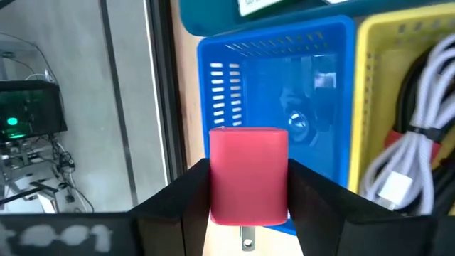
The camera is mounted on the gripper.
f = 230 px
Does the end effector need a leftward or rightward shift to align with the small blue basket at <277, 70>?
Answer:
Right.
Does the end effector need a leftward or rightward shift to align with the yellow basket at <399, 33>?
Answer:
Right.
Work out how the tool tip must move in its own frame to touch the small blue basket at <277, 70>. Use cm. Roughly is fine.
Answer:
3 cm right, 3 cm up, 12 cm forward.
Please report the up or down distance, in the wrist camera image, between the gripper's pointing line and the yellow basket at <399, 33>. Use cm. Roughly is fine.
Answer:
6 cm up.
